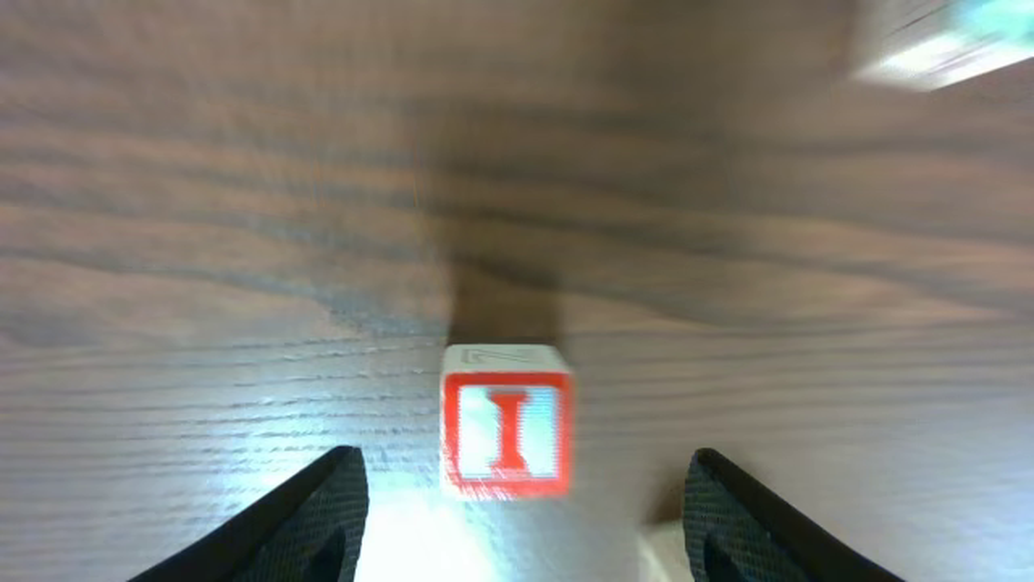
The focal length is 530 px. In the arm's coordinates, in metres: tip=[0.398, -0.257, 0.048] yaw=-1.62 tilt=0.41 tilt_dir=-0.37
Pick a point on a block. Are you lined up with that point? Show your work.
Block: pixel (508, 385)
Going straight down, the gripper lands at: (501, 429)
Offset right in the picture ~ 0.001 m
Offset up in the picture ~ 0.011 m
Picture right, in the arm's axes = (cos(yaw), sin(yaw)) = (cos(-1.62), sin(-1.62)) = (-0.049, -0.999)
Picture up, in the arm's axes = (-sin(yaw), cos(yaw)) = (0.999, -0.049)
Move = offset right * picture right + offset up * picture up = 0.001 * (-0.049, -0.999) + 0.011 * (0.999, -0.049) = (0.011, -0.002) m
Goal = tip + move = (0.398, -0.257) + (0.011, -0.002) = (0.409, -0.259) m
Distance to move = sqrt(0.011**2 + (-0.002)**2) = 0.011 m
Lined up (within 0.02 m)? 0.011 < 0.02, so yes
